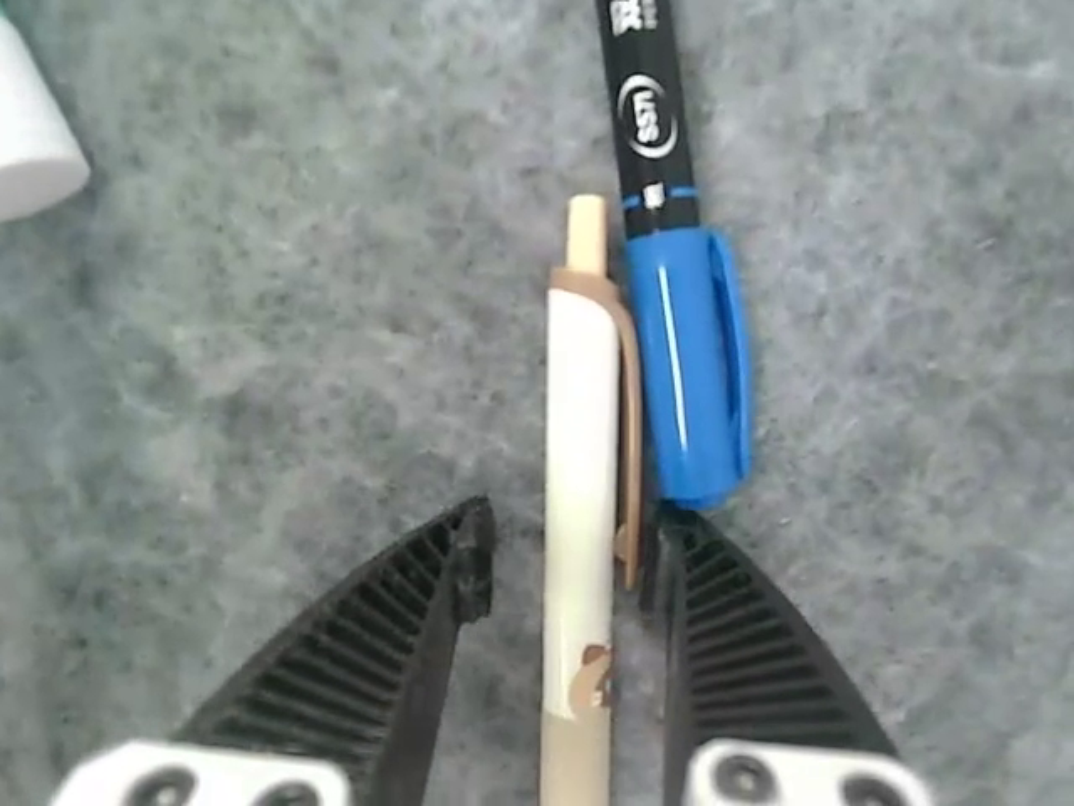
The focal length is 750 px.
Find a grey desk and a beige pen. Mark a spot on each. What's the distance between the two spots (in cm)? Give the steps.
Grey desk: pixel (254, 371), depth ≈ 14.9 cm
Beige pen: pixel (574, 371), depth ≈ 13.5 cm
Gap in the image plane ≈ 6.3 cm
Depth gap = 14.9 − 13.5 = 1.4 cm
Distance = √(gap in the image plane² + depth gap²) = √(6.3² + 1.4²) = 6.5 cm
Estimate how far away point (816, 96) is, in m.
0.139
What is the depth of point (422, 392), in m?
0.148
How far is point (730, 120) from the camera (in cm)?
14.0
